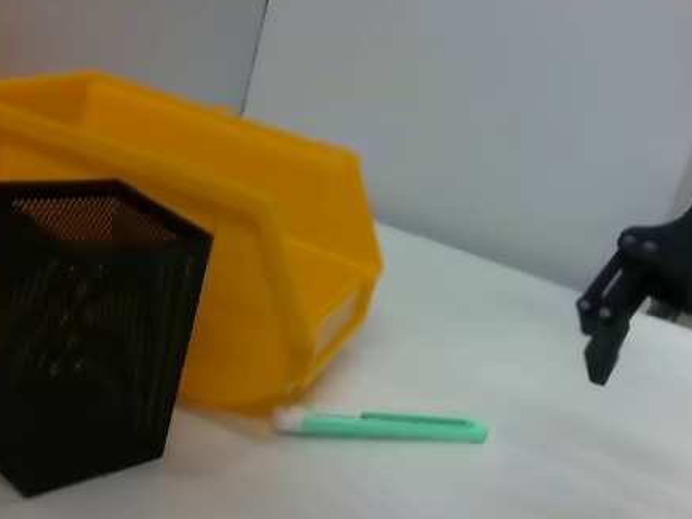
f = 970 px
Query: What depth would a depth sensor at the camera report for the pen holder @ (79,312)? Answer in a sentence.
Result: The camera is separated from the pen holder @ (79,312) by 37.1 centimetres.
Query: What depth would a depth sensor at the camera report for pixel (322,408)? Answer in a sentence.
Result: The camera is separated from pixel (322,408) by 52.9 centimetres.
Query: What depth would a depth sensor at the camera report for pixel (494,40)? Answer in a sentence.
Result: The camera is separated from pixel (494,40) by 86.5 centimetres.
Query: What depth would a depth sensor at the camera report for pixel (5,229)? Answer in a sentence.
Result: The camera is separated from pixel (5,229) by 38.1 centimetres.
Query: What depth would a depth sensor at the camera report for pixel (280,109)? Answer in a sentence.
Result: The camera is separated from pixel (280,109) by 93.1 centimetres.
Query: What depth would a depth sensor at the camera report for pixel (299,115)? Answer in a sentence.
Result: The camera is separated from pixel (299,115) by 92.9 centimetres.
